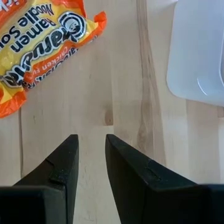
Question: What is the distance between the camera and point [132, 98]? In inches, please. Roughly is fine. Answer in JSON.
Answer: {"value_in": 8}

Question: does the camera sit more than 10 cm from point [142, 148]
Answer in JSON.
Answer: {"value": true}

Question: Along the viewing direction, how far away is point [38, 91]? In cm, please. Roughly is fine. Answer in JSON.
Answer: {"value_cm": 17}

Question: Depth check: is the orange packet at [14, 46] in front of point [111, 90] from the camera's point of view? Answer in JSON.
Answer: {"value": true}

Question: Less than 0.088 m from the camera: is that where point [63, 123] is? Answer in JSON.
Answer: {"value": false}

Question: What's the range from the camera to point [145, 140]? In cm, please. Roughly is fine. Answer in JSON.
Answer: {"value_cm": 21}

